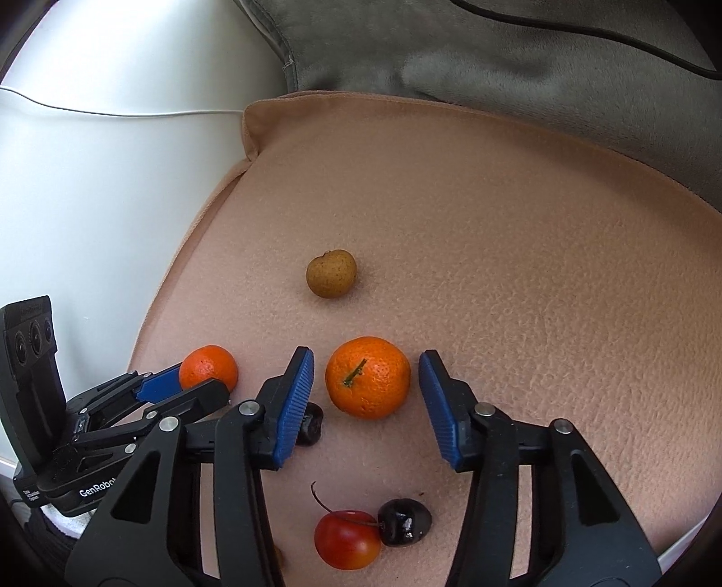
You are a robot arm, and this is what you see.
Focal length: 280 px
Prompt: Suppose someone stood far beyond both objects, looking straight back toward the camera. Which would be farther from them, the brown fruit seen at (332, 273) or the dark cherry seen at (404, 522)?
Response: the dark cherry

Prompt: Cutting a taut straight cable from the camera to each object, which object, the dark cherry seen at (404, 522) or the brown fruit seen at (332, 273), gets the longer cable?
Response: the brown fruit

